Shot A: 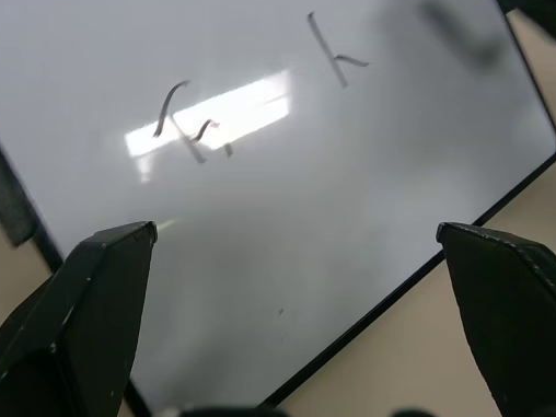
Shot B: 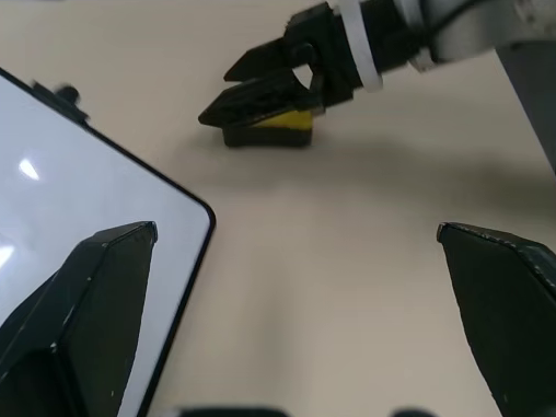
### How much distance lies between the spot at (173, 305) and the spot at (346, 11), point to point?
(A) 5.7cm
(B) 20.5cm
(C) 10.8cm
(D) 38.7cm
B

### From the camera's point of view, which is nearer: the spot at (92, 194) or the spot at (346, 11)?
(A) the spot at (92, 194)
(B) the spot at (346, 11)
A

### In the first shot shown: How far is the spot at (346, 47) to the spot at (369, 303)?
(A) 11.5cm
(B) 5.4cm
A

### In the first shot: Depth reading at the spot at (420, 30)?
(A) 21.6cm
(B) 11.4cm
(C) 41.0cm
A

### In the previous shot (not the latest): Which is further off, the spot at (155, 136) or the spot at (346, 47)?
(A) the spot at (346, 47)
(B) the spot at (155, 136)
A

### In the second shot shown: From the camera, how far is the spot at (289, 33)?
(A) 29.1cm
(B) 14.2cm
A

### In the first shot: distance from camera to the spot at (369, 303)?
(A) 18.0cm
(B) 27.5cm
A

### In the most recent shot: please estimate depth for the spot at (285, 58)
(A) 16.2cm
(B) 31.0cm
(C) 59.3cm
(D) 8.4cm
B

